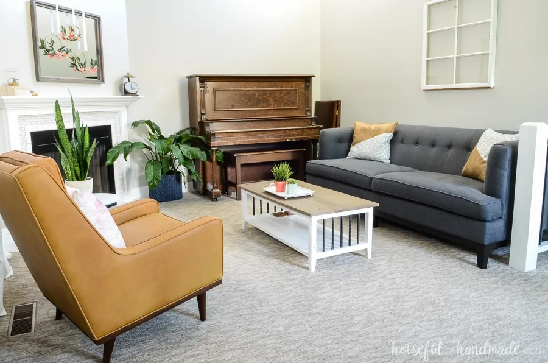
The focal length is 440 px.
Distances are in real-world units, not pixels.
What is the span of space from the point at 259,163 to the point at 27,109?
100 inches

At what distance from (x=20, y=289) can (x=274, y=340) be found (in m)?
1.63

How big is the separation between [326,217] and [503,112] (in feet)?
7.03

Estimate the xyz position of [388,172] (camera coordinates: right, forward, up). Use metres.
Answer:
(0.98, 3.78, 0.08)

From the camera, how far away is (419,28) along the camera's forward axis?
15.2 feet

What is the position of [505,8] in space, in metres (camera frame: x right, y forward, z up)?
(1.96, 3.74, 1.47)

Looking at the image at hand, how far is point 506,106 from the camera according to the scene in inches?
150

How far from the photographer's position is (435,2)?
14.3 ft

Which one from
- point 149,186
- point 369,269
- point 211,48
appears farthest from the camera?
point 211,48

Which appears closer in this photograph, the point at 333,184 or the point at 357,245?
the point at 357,245

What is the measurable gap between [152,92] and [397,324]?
13.0 feet

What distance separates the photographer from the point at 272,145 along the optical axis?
560cm

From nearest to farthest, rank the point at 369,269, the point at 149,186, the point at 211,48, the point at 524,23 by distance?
the point at 369,269, the point at 524,23, the point at 149,186, the point at 211,48

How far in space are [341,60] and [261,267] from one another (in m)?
3.71

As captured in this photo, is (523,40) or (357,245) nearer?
(357,245)

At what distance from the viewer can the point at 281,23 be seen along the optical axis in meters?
5.80

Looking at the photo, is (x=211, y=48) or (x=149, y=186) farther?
(x=211, y=48)

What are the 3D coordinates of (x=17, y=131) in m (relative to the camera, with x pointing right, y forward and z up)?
(-2.05, 3.53, 0.40)

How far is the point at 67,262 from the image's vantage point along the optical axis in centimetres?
157

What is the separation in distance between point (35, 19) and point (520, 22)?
399cm

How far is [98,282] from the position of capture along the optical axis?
167 centimetres

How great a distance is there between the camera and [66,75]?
4.04 metres

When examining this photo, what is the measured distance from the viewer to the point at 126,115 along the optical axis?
488 cm
